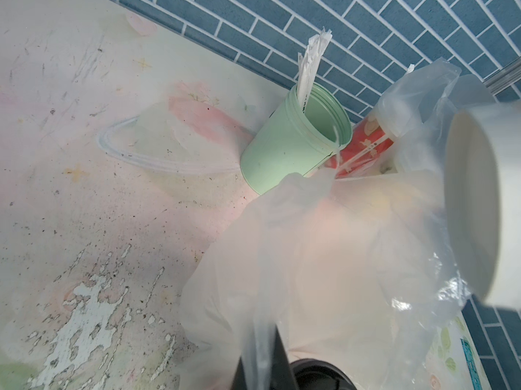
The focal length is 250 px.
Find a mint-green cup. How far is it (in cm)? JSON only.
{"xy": [293, 140], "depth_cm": 32.2}
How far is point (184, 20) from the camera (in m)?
0.494
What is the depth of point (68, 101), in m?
0.321
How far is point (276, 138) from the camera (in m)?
0.340
